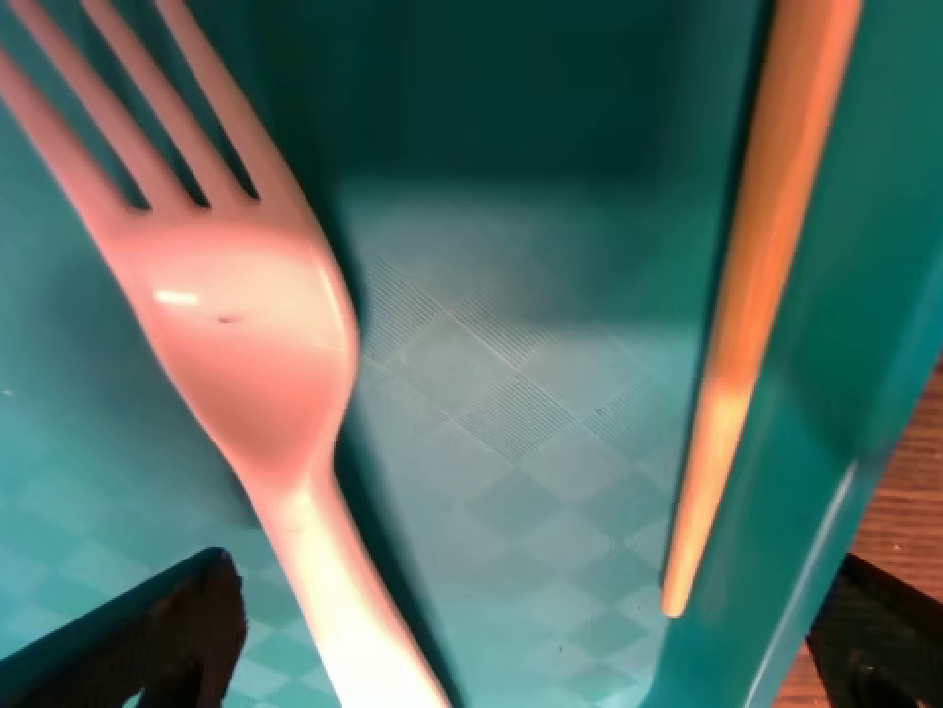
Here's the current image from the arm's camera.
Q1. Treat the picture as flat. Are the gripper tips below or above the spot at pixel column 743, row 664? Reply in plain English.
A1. The gripper tips appear above the spot at pixel column 743, row 664 in the picture.

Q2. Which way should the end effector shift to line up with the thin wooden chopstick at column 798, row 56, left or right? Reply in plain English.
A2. Easy: right.

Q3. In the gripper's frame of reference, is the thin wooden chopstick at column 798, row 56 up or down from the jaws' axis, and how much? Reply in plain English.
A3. Go 7.2cm up.

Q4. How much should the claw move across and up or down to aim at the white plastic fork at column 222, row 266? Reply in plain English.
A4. I'd say 3.3cm to the left and 5.0cm up.

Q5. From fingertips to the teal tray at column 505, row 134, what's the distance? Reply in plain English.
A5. 6.4cm in a straight line.

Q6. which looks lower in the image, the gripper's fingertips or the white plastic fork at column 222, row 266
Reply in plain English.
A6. The gripper's fingertips are lower in the image.

